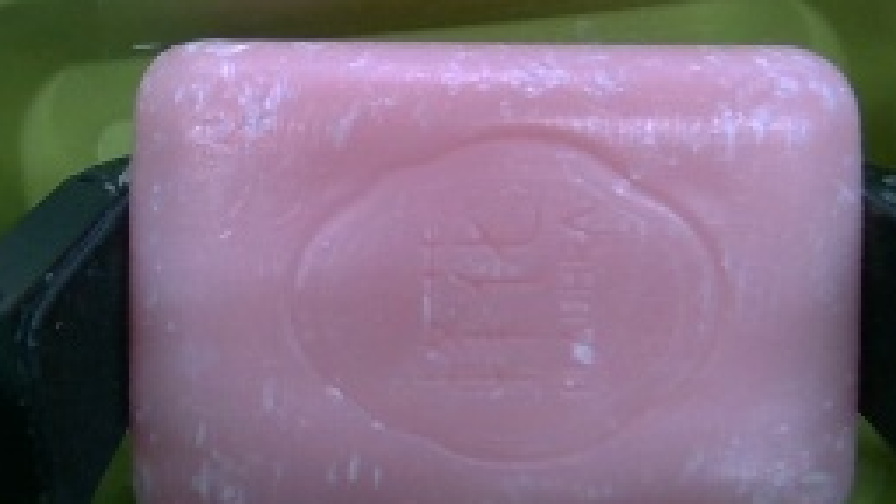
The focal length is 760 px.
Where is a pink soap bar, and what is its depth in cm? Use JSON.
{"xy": [498, 250], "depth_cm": 7.0}
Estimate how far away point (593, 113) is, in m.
0.07
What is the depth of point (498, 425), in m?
0.07
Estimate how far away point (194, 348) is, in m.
0.07
